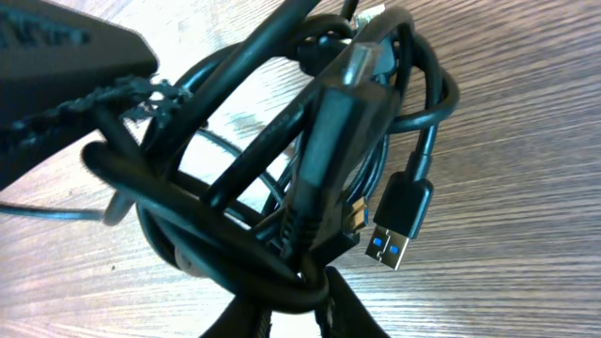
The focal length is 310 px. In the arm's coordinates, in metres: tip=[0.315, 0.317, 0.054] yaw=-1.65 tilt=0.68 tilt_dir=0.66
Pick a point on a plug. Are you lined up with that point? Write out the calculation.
Plug: at (399, 216)
Going straight down, the gripper lands at: (358, 245)
Offset right in the image: about 0.025 m
Offset up in the image: about 0.018 m
Image right, in the arm's axes = (cos(yaw), sin(yaw)) = (cos(-1.65), sin(-1.65)) = (-0.079, -0.997)
Image up, in the arm's axes = (-sin(yaw), cos(yaw)) = (0.997, -0.079)
Move = offset right * image right + offset up * image up = 0.025 * (-0.079, -0.997) + 0.018 * (0.997, -0.079) = (0.016, -0.026) m
Goal = tip + move = (0.315, 0.317) + (0.016, -0.026) = (0.331, 0.291) m
Distance to move = sqrt(0.016^2 + (-0.026)^2) = 0.031 m
Lined up (within 0.02 m)? 0.031 >= 0.02, so no
